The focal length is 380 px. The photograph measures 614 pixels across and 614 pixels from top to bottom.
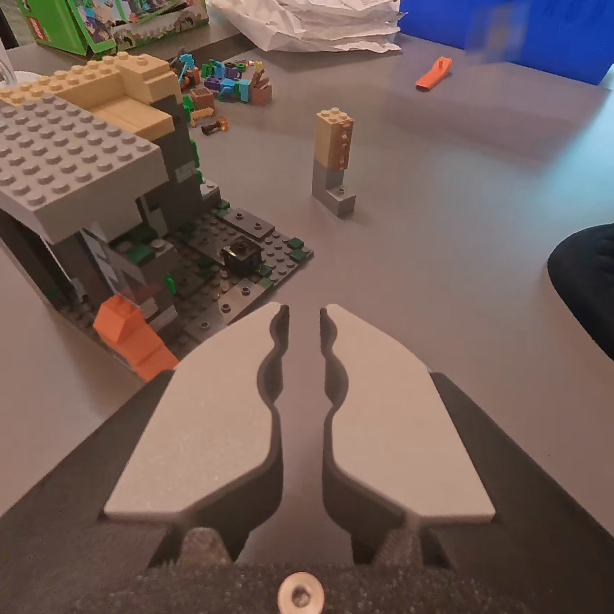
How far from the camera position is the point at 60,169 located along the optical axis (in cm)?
13.0

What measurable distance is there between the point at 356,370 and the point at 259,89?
368 mm

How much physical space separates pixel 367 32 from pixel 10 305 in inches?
19.81

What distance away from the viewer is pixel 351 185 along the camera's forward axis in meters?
0.31

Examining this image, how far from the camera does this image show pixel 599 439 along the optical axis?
177 millimetres

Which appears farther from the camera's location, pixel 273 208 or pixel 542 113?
pixel 542 113

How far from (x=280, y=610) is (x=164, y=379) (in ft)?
0.19

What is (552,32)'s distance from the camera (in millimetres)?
463

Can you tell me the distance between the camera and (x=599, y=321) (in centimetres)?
21.4

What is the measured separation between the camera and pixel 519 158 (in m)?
0.35

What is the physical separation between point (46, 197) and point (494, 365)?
0.21m

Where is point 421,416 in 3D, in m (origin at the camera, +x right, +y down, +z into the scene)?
(0.025, 0.024, 0.080)

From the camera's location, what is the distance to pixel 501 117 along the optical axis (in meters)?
0.40

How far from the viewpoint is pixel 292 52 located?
484mm

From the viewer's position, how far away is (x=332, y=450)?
72 millimetres

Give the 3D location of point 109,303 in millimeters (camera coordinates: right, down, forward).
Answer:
(-88, -1, 171)

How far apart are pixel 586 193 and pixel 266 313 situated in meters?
0.32

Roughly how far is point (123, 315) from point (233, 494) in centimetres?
12.7

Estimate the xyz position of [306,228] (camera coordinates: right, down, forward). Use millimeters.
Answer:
(0, -53, 270)
